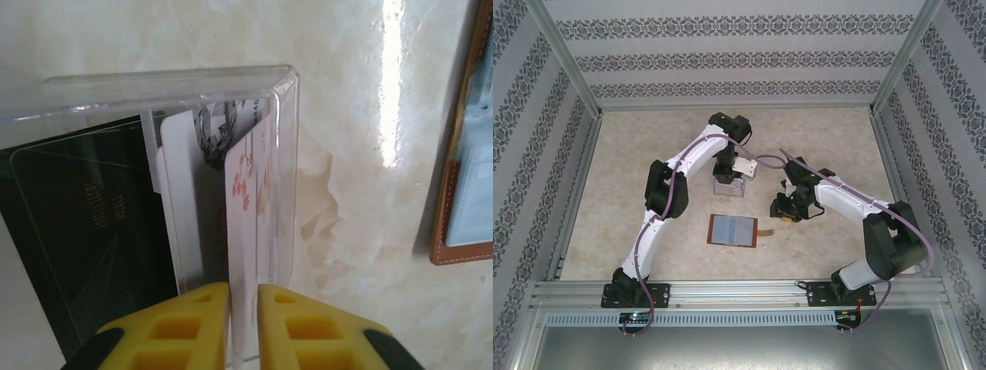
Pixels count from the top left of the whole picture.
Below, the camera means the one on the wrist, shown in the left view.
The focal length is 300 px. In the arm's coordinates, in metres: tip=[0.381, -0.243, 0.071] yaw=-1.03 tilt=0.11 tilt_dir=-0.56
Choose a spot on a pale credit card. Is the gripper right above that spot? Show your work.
Pale credit card: at (249, 223)
Going straight down, the gripper lands at: (243, 298)
Gap right in the image ≈ 0.002 m
Gap up in the image ≈ 0.023 m
Image right, in the arm's axes = (cos(yaw), sin(yaw)) = (cos(-1.03), sin(-1.03)) = (0.515, -0.857)
Image up, in the arm's axes = (-sin(yaw), cos(yaw)) = (0.857, 0.515)
Move = gap right × image right + gap up × image up = 0.002 × (0.515, -0.857) + 0.023 × (0.857, 0.515) = (0.021, 0.010) m
Goal = tip + move = (0.381, -0.243) + (0.021, 0.010) = (0.402, -0.233) m
Distance to move = √(0.021² + 0.010²) = 0.023 m
Lined up (within 0.02 m)? 0.023 ≥ 0.02, so no
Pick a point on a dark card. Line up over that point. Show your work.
Dark card: at (84, 223)
Going straight down, the gripper lands at: (243, 298)
Gap right in the image ≈ -0.044 m
Gap up in the image ≈ 0.026 m
Image right, in the arm's axes = (cos(yaw), sin(yaw)) = (cos(-1.03), sin(-1.03)) = (0.515, -0.857)
Image up, in the arm's axes = (-sin(yaw), cos(yaw)) = (0.857, 0.515)
Move = gap right × image right + gap up × image up = -0.044 × (0.515, -0.857) + 0.026 × (0.857, 0.515) = (0.000, 0.051) m
Goal = tip + move = (0.381, -0.243) + (0.000, 0.051) = (0.381, -0.192) m
Distance to move = √(0.000² + 0.051²) = 0.051 m
Lined up before moving (within 0.02 m)? 0.051 ≥ 0.02, so no
